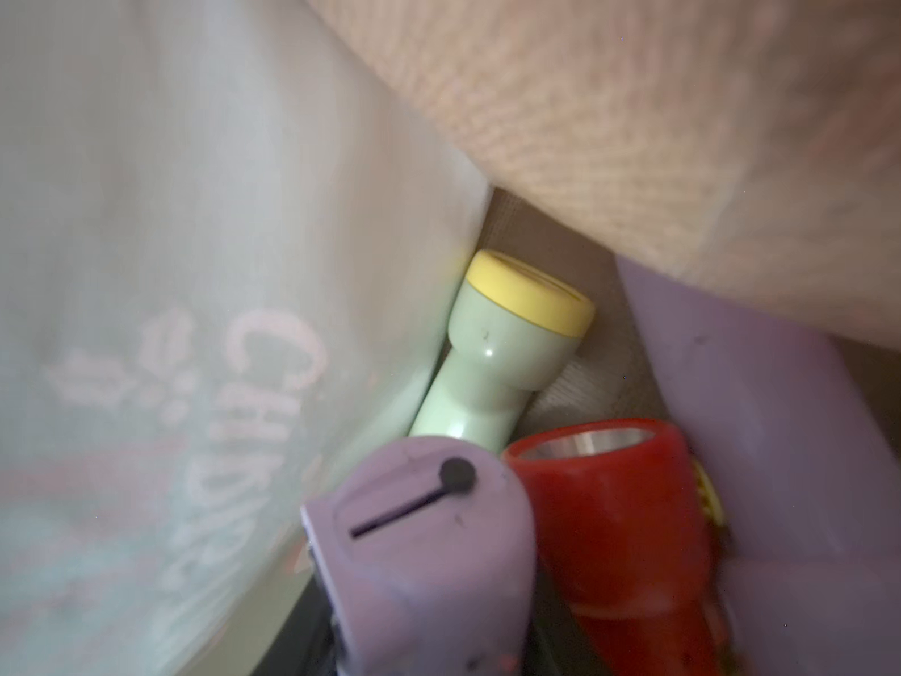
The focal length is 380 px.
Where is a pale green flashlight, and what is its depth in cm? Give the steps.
Pixel: (496, 361)
Edges: (449, 342), (550, 383)
Span in the image = sqrt((550 - 449)**2 + (383 - 342)**2) = 109 px
Actual span ~ 3.9 cm
Depth = focal length * actual span / span in the image = 380 * 3.9 / 109 = 13.6 cm
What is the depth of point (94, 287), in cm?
6.0
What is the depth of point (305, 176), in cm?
7.8
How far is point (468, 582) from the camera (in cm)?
5.7
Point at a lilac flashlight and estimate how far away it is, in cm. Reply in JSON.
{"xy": [419, 530], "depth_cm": 6.2}
